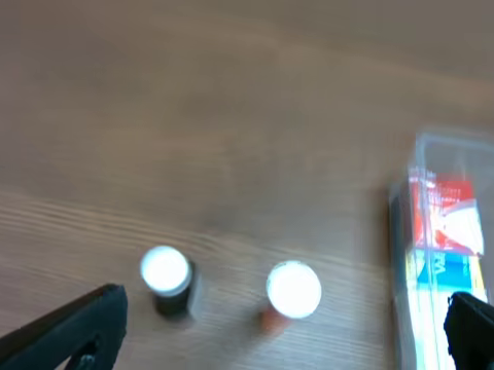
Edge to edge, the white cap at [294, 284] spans 35 millimetres.
